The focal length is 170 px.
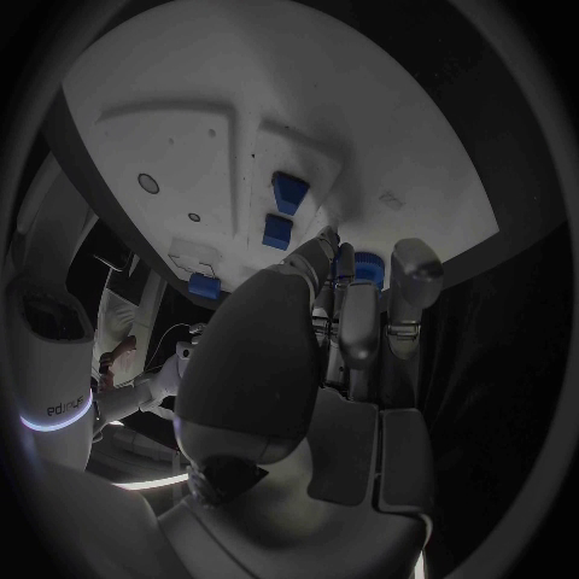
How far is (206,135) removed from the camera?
71 mm

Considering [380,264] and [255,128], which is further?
[380,264]

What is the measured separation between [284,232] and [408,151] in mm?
98

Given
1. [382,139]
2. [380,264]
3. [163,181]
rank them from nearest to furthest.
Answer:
[382,139]
[163,181]
[380,264]

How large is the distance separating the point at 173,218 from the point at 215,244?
0.061 meters

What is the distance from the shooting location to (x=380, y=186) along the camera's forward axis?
0.094 meters

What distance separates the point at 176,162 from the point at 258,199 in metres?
0.065

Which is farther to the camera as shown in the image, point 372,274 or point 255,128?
point 372,274

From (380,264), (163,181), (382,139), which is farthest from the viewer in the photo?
(380,264)

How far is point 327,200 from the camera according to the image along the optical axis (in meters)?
0.116

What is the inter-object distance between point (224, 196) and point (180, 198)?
46mm

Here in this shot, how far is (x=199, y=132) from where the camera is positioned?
0.069m

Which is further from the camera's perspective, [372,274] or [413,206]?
[372,274]

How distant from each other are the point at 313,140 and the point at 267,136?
26 millimetres

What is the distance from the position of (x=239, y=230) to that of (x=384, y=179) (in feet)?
0.457

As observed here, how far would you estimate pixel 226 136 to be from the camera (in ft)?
0.239

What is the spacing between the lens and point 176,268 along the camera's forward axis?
0.951 ft

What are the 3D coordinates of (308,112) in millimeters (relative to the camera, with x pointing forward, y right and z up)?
(66, 8, 74)

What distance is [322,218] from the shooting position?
133mm

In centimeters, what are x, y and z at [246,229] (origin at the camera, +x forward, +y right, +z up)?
(16.1, -4.7, 5.0)

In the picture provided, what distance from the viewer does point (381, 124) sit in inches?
2.43

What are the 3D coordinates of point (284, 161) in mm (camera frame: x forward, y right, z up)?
(85, -5, 60)

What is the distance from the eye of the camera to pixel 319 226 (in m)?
0.141
